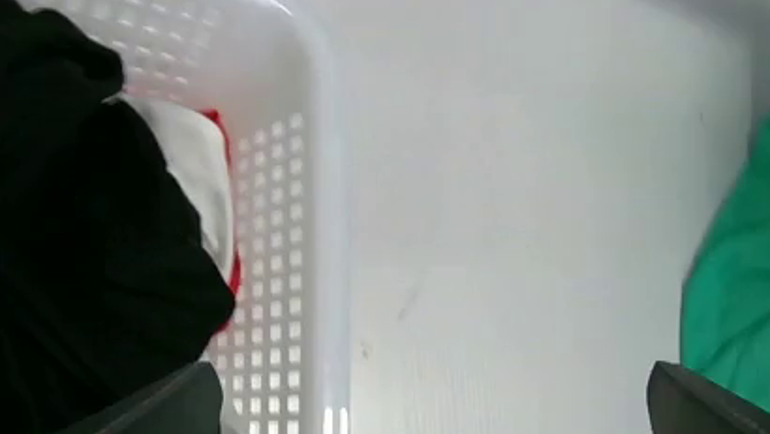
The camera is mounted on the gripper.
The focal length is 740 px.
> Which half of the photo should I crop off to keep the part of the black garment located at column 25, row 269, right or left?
right
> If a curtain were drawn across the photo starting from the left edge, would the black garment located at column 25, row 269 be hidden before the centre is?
yes
